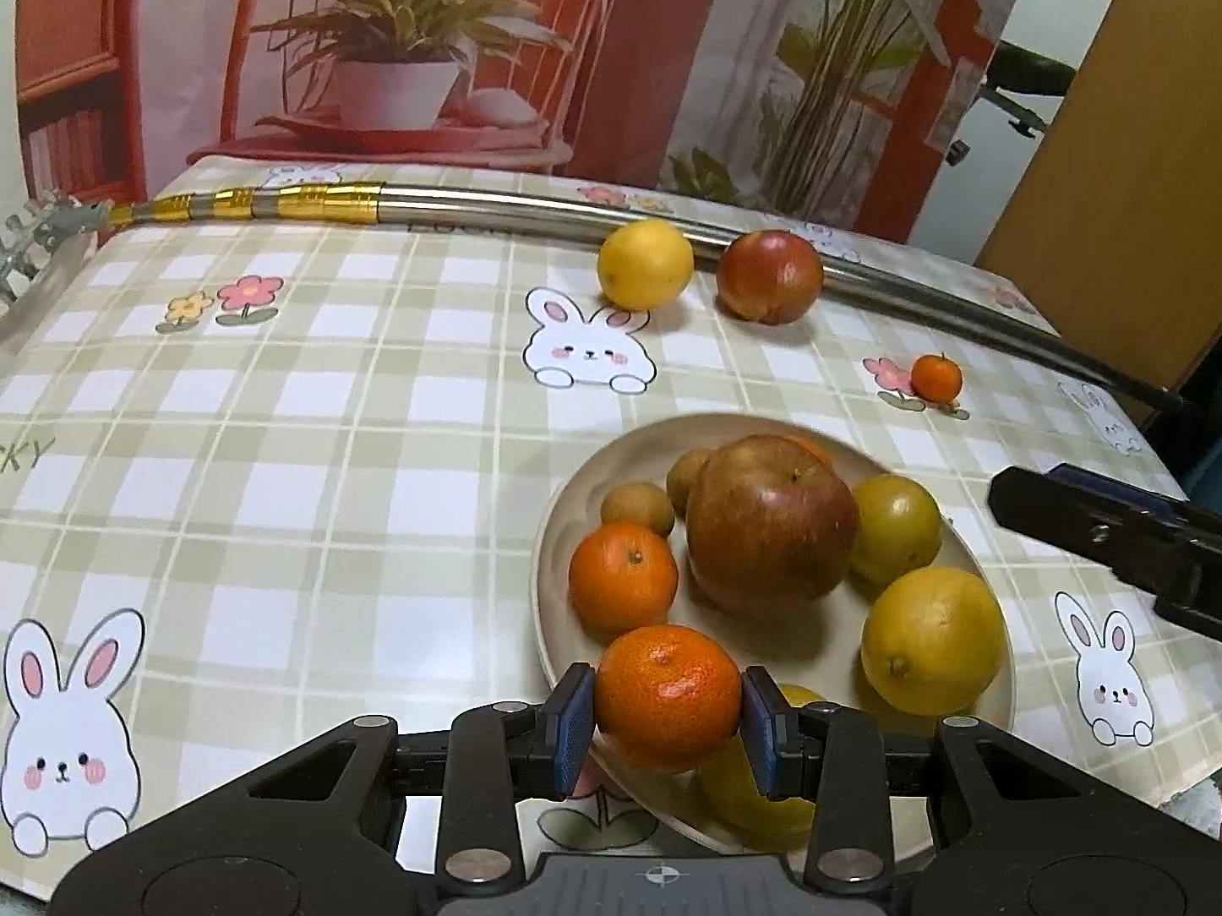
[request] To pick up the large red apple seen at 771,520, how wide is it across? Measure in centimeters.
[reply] 6.0
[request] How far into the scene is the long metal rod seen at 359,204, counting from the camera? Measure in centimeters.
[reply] 35.2
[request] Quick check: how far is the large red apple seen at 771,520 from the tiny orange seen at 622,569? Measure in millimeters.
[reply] 51
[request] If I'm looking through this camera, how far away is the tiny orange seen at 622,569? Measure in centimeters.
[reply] 20.6
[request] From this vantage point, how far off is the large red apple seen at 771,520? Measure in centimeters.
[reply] 20.5
